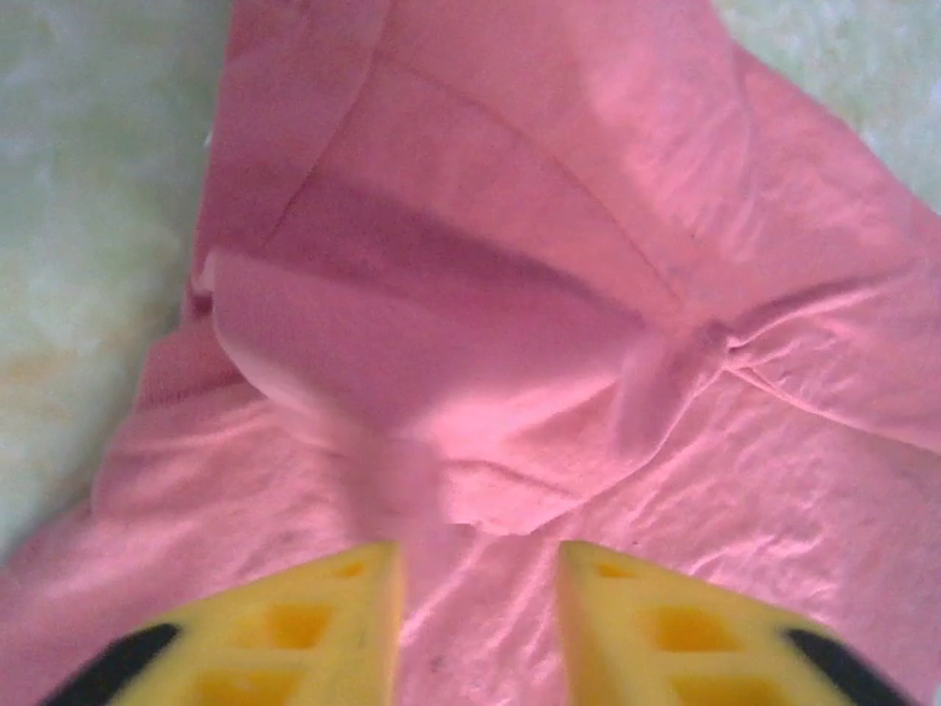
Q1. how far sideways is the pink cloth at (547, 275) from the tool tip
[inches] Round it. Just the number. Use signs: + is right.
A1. 1

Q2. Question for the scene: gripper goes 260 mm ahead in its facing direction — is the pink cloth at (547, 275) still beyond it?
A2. no

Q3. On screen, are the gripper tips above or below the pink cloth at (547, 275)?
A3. below

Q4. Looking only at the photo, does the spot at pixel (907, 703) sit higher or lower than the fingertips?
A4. lower

